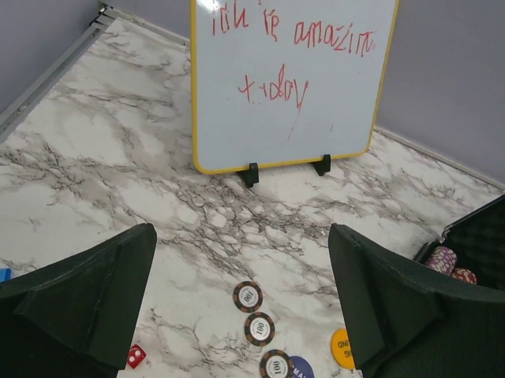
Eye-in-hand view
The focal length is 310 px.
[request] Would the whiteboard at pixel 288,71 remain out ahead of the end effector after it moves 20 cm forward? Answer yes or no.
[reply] yes
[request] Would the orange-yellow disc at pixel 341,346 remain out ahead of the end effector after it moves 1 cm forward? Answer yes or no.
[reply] yes
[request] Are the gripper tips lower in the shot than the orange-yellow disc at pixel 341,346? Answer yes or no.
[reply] no
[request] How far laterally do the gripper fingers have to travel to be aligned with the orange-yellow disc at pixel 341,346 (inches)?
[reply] 4.8 in right
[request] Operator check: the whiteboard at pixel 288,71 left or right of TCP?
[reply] right
